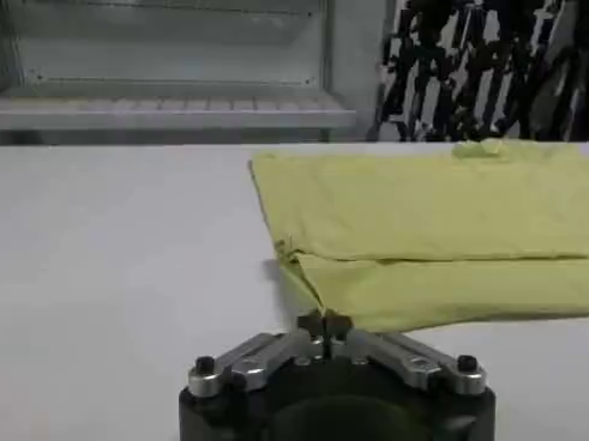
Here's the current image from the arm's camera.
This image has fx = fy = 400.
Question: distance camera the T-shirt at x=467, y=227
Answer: The T-shirt at x=467, y=227 has a depth from the camera of 343 millimeters.

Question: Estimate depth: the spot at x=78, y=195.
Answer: The distance from the camera to the spot at x=78, y=195 is 372 millimeters.

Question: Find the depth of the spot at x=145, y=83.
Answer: The spot at x=145, y=83 sits 1164 millimeters from the camera.

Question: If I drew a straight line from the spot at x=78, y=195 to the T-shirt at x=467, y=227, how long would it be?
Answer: distance from the spot at x=78, y=195 to the T-shirt at x=467, y=227 is roughly 355 millimeters

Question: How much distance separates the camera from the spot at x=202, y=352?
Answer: The distance from the camera to the spot at x=202, y=352 is 210 millimeters.

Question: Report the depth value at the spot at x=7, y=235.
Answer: The range from the camera to the spot at x=7, y=235 is 306 millimeters.

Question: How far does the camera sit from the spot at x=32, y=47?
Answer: The distance between the camera and the spot at x=32, y=47 comes out to 1113 millimeters.

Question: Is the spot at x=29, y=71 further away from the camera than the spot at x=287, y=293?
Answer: Yes

